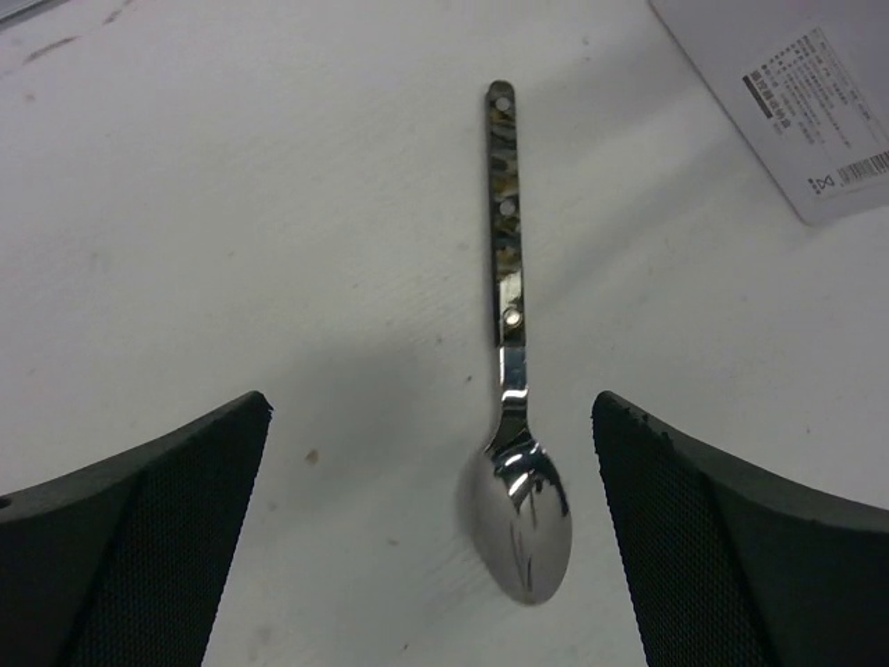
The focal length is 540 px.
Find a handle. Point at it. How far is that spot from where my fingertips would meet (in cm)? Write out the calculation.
Where the fingertips would meet: at (423, 427), depth: about 14.8 cm
Handle: at (504, 211), depth: about 22.4 cm
Ahead = object depth - fingertip depth = 22.4 - 14.8 = 7.6 cm
Right of the fingertips: about 2.9 cm
Down from the fingertips: about -7.6 cm
Total distance = sqrt(ahead^2 + right^2 + down^2) = sqrt(7.6^2 + 2.9^2 + (-7.6)^2) = 11.1 cm
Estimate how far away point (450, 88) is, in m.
0.23
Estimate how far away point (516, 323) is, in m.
0.22
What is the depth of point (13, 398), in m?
0.20
